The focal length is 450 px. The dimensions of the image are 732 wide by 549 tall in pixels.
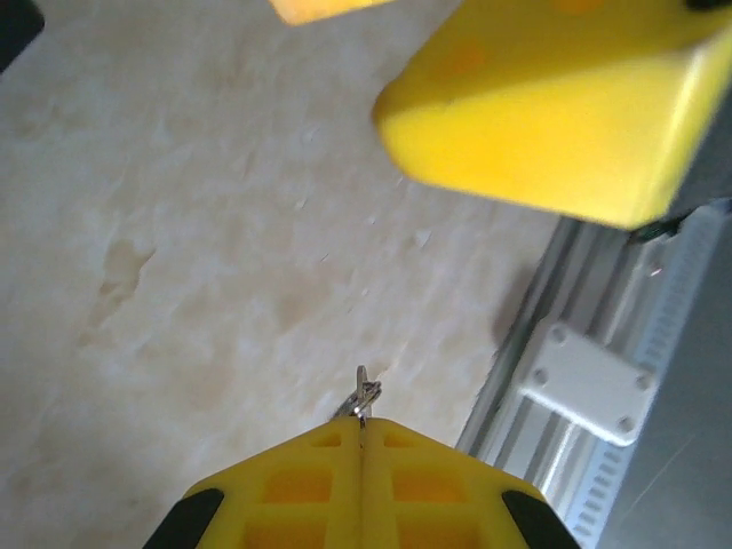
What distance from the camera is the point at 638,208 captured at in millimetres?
57

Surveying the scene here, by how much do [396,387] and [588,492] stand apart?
0.195 m

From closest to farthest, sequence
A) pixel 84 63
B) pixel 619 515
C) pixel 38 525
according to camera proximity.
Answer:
pixel 38 525
pixel 84 63
pixel 619 515

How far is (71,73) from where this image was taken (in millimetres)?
300

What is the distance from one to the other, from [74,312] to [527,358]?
32.6 cm

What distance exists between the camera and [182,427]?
30.5cm

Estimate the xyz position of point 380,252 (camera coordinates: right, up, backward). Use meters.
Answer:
(0.017, 0.020, -0.344)

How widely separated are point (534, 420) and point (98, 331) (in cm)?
33.4

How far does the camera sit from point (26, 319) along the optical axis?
0.286 meters

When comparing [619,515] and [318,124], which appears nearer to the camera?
[318,124]

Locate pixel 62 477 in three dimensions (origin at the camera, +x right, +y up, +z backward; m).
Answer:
(-0.191, -0.128, -0.287)

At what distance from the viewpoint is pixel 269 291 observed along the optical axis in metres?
0.323

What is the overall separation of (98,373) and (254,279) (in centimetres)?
11.8

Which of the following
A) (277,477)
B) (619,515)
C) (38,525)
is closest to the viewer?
(277,477)

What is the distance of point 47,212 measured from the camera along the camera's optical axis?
29.2cm

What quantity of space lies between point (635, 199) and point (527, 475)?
363mm

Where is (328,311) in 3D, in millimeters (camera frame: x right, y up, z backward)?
(-22, -25, -333)

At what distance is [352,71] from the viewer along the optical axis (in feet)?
1.137

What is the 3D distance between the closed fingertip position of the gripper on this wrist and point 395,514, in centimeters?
3.5

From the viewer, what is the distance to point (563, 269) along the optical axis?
0.381 metres

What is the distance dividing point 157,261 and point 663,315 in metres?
0.427

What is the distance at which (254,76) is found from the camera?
329 millimetres

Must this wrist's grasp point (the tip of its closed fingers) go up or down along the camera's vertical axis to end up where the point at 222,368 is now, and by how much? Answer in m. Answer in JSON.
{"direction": "down", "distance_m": 0.029}

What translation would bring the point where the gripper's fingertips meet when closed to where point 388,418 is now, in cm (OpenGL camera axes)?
(2.2, -7.1, -24.4)

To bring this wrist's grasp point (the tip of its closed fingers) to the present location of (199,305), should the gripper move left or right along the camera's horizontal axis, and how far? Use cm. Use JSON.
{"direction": "left", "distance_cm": 11.1}

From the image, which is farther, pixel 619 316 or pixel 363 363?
pixel 619 316

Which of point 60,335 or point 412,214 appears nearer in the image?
point 60,335
